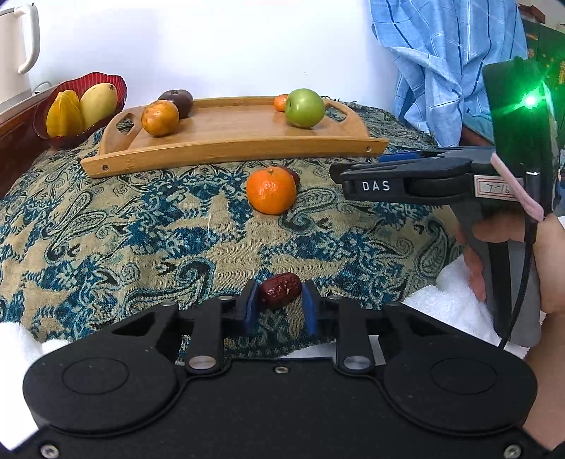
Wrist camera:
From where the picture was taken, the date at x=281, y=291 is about 15.9cm away.
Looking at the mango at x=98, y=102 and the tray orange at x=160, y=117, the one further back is the mango.
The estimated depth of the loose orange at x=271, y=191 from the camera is 21.0cm.
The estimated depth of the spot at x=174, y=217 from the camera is 21.3cm.
